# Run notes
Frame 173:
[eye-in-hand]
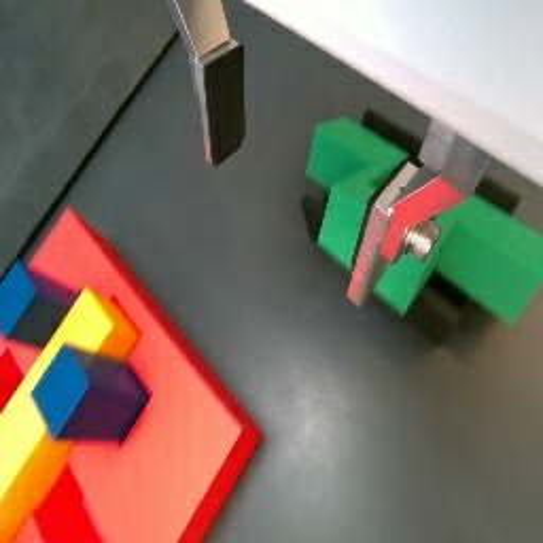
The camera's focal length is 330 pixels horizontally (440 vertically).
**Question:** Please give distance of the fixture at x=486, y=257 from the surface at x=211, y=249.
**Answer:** 22.0 centimeters

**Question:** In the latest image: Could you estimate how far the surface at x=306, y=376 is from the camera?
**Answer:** 26.1 centimeters

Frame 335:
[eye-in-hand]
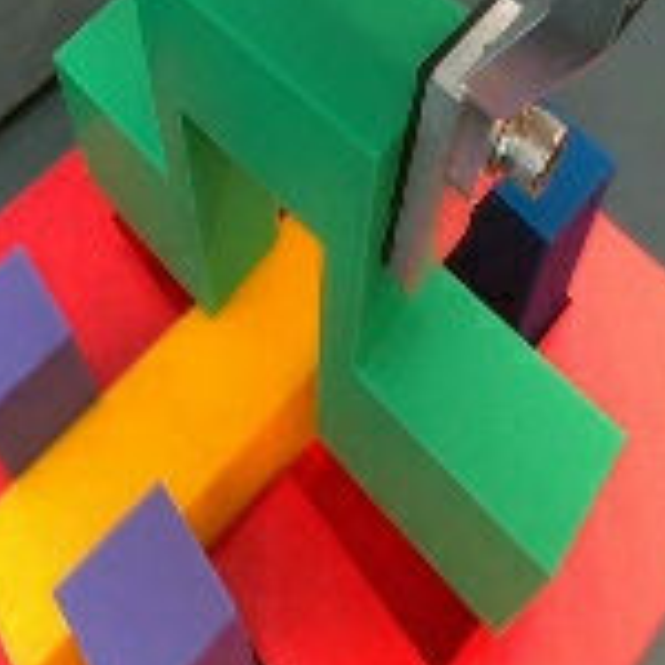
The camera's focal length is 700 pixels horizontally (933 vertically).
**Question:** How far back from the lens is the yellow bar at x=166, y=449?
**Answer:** 19.2 centimeters

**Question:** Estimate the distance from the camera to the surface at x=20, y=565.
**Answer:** 17.9 centimeters

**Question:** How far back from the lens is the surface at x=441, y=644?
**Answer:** 22.3 centimeters

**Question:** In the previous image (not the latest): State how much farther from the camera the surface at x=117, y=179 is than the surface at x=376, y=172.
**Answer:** 15.7 centimeters

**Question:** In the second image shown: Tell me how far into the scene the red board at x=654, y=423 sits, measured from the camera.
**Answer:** 22.8 centimeters

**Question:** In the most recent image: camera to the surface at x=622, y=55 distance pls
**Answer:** 36.4 centimeters

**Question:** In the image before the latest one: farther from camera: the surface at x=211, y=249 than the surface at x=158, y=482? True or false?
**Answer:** true

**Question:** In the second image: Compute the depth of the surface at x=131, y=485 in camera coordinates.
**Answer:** 18.8 centimeters

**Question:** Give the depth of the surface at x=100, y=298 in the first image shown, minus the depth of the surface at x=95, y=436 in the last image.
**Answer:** 5.2 centimeters

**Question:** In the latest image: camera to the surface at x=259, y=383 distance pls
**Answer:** 20.1 centimeters

